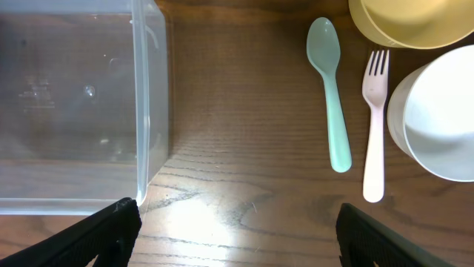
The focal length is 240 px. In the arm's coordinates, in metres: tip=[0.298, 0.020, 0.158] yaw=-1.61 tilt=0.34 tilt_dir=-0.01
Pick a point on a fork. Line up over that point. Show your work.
Fork: pixel (375, 76)
Spot straight below the gripper: (237, 149)
Error right in the picture ≈ 0.143 m
Error up in the picture ≈ 0.079 m
Picture right, in the arm's axes = (cos(yaw), sin(yaw)) = (cos(-1.61), sin(-1.61)) = (-0.039, -0.999)
Picture up, in the arm's axes = (-sin(yaw), cos(yaw)) = (0.999, -0.039)
Move = error right × picture right + error up × picture up = 0.143 × (-0.039, -0.999) + 0.079 × (0.999, -0.039) = (0.073, -0.146) m
New position = tip + move = (0.298, 0.020) + (0.073, -0.146) = (0.371, -0.126) m
Length of the move = √(0.073² + (-0.146)²) = 0.163 m
Lined up before the move (within 0.02 m)? 0.163 ≥ 0.02, so no
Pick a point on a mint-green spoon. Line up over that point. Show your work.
Mint-green spoon: pixel (323, 49)
Spot straight below the gripper: (237, 149)
Error right in the picture ≈ 0.086 m
Error up in the picture ≈ 0.104 m
Picture right, in the arm's axes = (cos(yaw), sin(yaw)) = (cos(-1.61), sin(-1.61)) = (-0.039, -0.999)
Picture up, in the arm's axes = (-sin(yaw), cos(yaw)) = (0.999, -0.039)
Move = error right × picture right + error up × picture up = 0.086 × (-0.039, -0.999) + 0.104 × (0.999, -0.039) = (0.101, -0.090) m
New position = tip + move = (0.298, 0.020) + (0.101, -0.090) = (0.399, -0.070) m
Length of the move = √(0.101² + (-0.090)²) = 0.135 m
Lined up before the move (within 0.02 m)? 0.135 ≥ 0.02, so no
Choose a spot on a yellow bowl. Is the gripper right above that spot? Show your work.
Yellow bowl: pixel (420, 24)
Spot straight below the gripper: (237, 149)
Error right in the picture ≈ 0.184 m
Error up in the picture ≈ 0.130 m
Picture right, in the arm's axes = (cos(yaw), sin(yaw)) = (cos(-1.61), sin(-1.61)) = (-0.039, -0.999)
Picture up, in the arm's axes = (-sin(yaw), cos(yaw)) = (0.999, -0.039)
Move = error right × picture right + error up × picture up = 0.184 × (-0.039, -0.999) + 0.130 × (0.999, -0.039) = (0.123, -0.189) m
New position = tip + move = (0.298, 0.020) + (0.123, -0.189) = (0.421, -0.169) m
Length of the move = √(0.123² + (-0.189)²) = 0.225 m
Lined up (within 0.02 m)? 0.225 ≥ 0.02, so no
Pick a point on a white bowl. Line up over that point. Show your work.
White bowl: pixel (430, 111)
Spot straight below the gripper: (237, 149)
Error right in the picture ≈ 0.203 m
Error up in the picture ≈ 0.043 m
Picture right, in the arm's axes = (cos(yaw), sin(yaw)) = (cos(-1.61), sin(-1.61)) = (-0.039, -0.999)
Picture up, in the arm's axes = (-sin(yaw), cos(yaw)) = (0.999, -0.039)
Move = error right × picture right + error up × picture up = 0.203 × (-0.039, -0.999) + 0.043 × (0.999, -0.039) = (0.035, -0.204) m
New position = tip + move = (0.298, 0.020) + (0.035, -0.204) = (0.333, -0.184) m
Length of the move = √(0.035² + (-0.204)²) = 0.207 m
Lined up before the move (within 0.02 m)? 0.207 ≥ 0.02, so no
